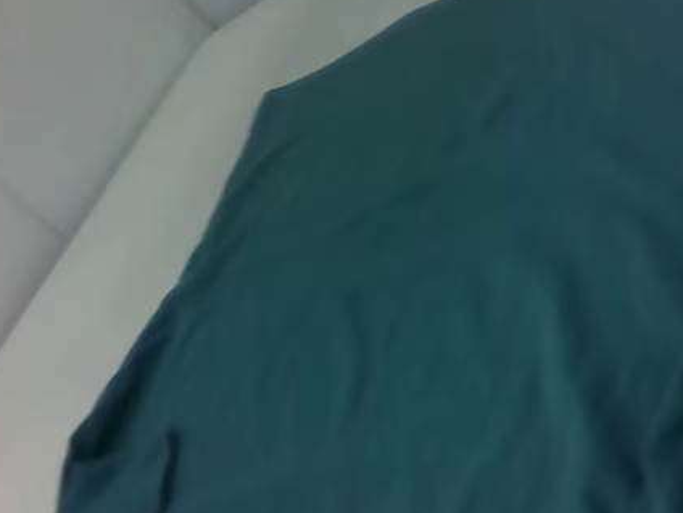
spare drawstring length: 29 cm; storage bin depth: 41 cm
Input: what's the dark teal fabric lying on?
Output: a plain whitish surface
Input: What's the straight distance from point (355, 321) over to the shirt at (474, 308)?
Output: 9.0 cm
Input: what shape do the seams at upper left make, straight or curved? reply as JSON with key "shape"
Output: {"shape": "straight"}
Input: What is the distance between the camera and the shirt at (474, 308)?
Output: 47.1 cm
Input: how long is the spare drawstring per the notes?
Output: 29 cm
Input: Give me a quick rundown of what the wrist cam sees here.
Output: A dark teal piece of fabric, possibly a garment, is spread over a pale whitish surface and fills most of the view. It has some soft wrinkles, mostly toward the lower right. Light grey tiles with visible seams show at the upper left, and the image is a bit blurry.
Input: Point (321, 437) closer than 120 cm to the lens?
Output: yes
